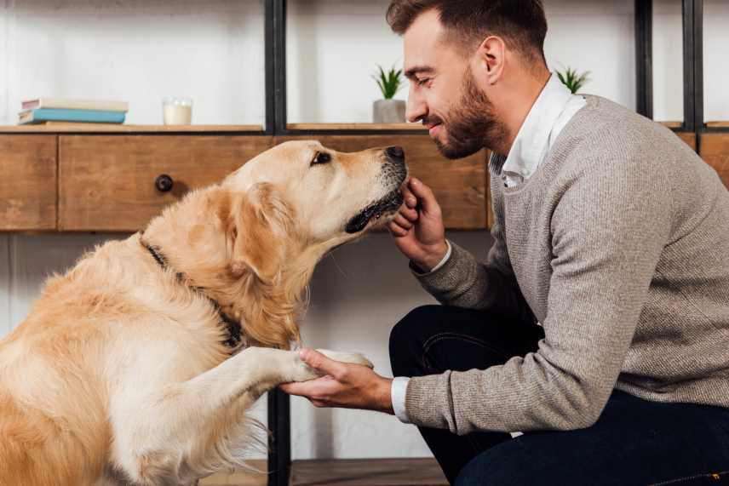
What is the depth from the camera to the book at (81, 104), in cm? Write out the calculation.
Edges: (21, 104), (128, 104)
Physical size across the line of sight ≈ 33.8 cm
Size in pixels = 128 - 21 = 107 px
Focal length ≈ 710 px
Depth = focal length * physical size / size in pixels = 710 * 33.8 / 107 = 224.3 cm
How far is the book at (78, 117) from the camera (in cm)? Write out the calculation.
Edges: (19, 115), (125, 115)
Physical size across the line of sight ≈ 33.1 cm
Size in pixels = 125 - 19 = 106 px
Depth = focal length * physical size / size in pixels = 710 * 33.1 / 106 = 221.7 cm
